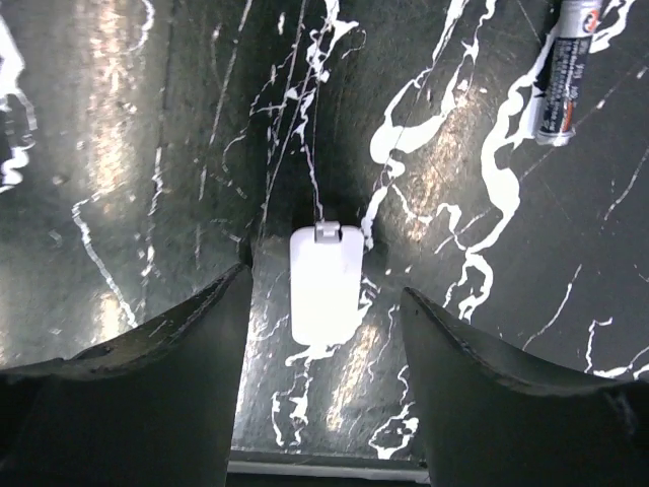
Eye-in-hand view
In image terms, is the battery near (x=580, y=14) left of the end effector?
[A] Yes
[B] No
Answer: B
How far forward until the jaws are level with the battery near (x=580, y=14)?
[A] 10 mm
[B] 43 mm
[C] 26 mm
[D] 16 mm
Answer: B
